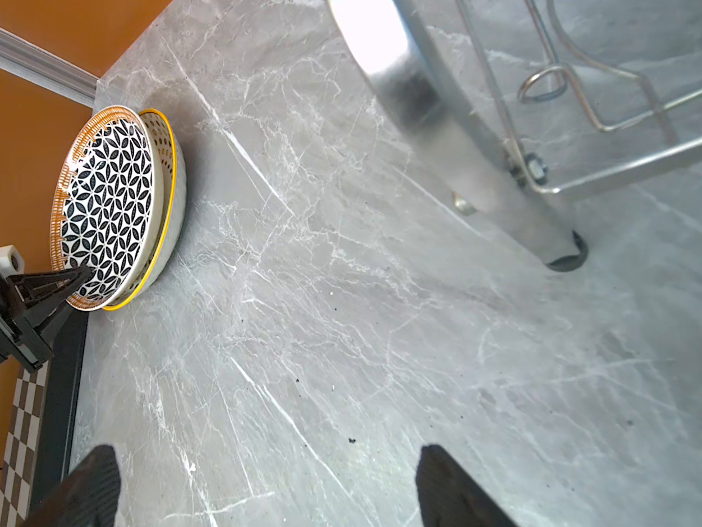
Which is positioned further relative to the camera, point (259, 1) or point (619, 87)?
point (259, 1)

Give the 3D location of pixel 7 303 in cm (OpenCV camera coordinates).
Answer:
(-33.0, 3.7, 30.6)

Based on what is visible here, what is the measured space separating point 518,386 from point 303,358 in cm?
12.0

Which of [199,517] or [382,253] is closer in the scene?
[382,253]

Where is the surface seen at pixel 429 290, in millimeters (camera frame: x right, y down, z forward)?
(38, 13, 209)

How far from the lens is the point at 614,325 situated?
16.8 cm

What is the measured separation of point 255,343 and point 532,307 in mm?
176

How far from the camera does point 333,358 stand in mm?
234

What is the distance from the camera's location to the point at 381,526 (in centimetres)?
20.3

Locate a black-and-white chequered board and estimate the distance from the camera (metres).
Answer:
(26, 407), 0.442 metres

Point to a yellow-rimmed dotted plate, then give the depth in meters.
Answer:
[169, 178], 0.316 meters

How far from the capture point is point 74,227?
1.309ft

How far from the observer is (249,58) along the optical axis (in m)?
0.334

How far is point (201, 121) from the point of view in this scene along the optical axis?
365 millimetres

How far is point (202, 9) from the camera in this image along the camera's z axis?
404 mm

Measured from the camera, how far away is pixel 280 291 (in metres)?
0.267

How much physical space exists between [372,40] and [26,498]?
0.588 meters

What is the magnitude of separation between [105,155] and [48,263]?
297 millimetres
